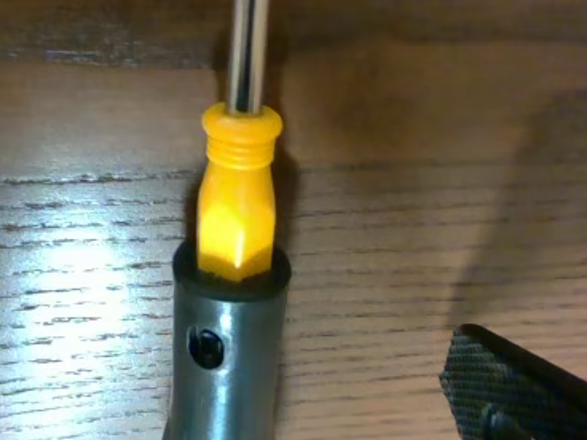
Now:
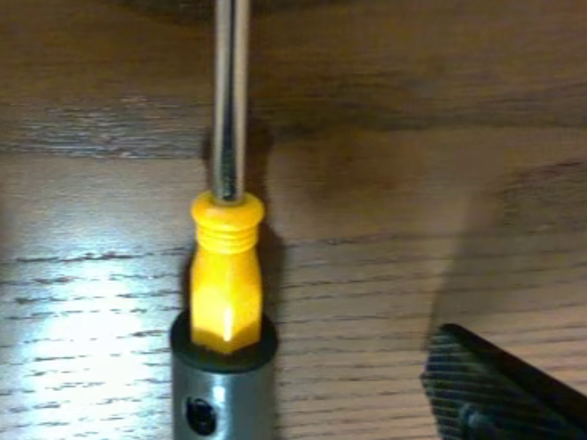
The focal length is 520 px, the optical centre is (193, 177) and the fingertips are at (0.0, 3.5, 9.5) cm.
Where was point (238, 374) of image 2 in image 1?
[248, 303]
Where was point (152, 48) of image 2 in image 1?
out of view
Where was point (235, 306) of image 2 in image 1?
[247, 229]
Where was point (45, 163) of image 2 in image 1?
[37, 70]
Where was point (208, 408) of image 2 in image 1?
[214, 340]
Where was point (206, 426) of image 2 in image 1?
[212, 358]
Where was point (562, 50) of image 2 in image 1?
out of view
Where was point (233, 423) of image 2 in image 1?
[240, 355]
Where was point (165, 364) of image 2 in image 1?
[164, 298]
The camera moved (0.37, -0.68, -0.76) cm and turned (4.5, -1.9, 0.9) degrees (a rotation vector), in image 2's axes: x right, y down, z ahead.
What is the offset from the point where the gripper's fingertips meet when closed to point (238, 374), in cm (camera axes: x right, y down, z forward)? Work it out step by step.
Same point in image 1: (248, 303)
Lens distortion: small
Corrected for the turn = (248, 303) rotated by (-4.5, 1.9, -0.9) degrees = (269, 347)
Shift in x = 269 − 238 = 31 px
Pixels from centre = 269 − 193 = 76 px
Depth = (focal length × move right − pixels from centre × move ahead) / shift = (520 × 0.37 − 76 × (-0.76)) / 31 = (192.4 − (-57.76)) / 31 = 250.16 / 31 = 8.1 cm
Right of the camera = (x − centre x) × depth / focal length = (238 − 193) × 8.1 / 520 = 0.7 cm
Down from the camera = (y − centre y) × depth / focal length = (374 − 177) × 8.1 / 520 = 3.1 cm
From the fingertips = (right, down, depth) − fingertips = (0.7, 3.1, 8.1) − (0.0, 3.5, 9.5) = (0.7, -0.4, -1.4) cm
If I closed now, would that point be between the fingertips? yes
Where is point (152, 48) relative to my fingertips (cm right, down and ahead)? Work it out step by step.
Same point in image 1: out of view, so can't triangulate
Depth ≈ 7.6 cm
Right of the camera = (x − centre x) × depth / focal length = (152 − 193) × 7.6 / 520 = -0.6 cm
Down from the camera = (y − centre y) × depth / focal length = (48 − 177) × 7.6 / 520 = -1.9 cm
From the fingertips = (right, down, depth) − fingertips = (-0.6, -1.9, 7.6) − (0.0, 3.5, 9.5) = (-0.6, -5.4, -1.9) cm
If I closed now, would that point be between the fingertips? no
